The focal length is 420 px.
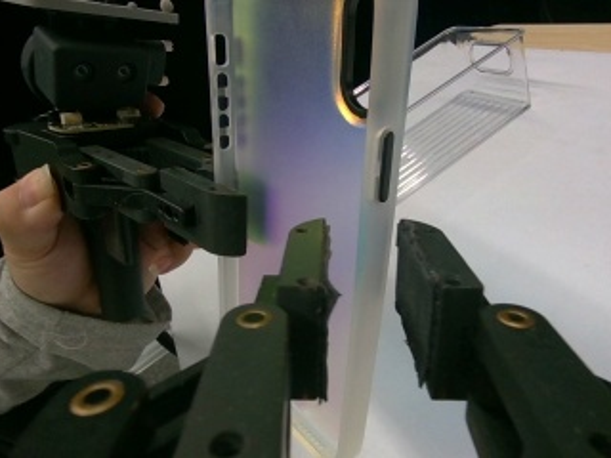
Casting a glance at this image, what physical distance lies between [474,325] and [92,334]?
0.230 meters

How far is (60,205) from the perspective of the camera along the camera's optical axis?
17.5cm

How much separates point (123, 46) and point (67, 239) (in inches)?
3.76

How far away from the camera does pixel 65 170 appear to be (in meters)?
0.158

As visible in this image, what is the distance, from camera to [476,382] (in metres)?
0.075

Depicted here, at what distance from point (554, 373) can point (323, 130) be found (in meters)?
0.082

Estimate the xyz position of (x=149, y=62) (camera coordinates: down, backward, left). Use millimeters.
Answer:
(-78, -196, 72)

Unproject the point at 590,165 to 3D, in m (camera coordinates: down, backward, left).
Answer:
(-0.048, -0.296, -0.213)

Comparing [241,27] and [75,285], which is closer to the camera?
[241,27]

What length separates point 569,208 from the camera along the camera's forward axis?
27.6 cm

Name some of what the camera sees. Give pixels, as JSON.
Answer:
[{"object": "clear tray", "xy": [459, 105]}]

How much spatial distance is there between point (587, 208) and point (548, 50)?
27.1 cm

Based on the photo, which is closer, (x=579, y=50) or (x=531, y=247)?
(x=531, y=247)

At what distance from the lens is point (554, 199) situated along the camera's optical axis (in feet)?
0.946

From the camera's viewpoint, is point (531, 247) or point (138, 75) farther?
point (531, 247)

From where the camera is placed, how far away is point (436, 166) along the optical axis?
38.0cm

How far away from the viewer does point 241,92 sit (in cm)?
13.8

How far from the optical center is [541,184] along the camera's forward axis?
1.002ft
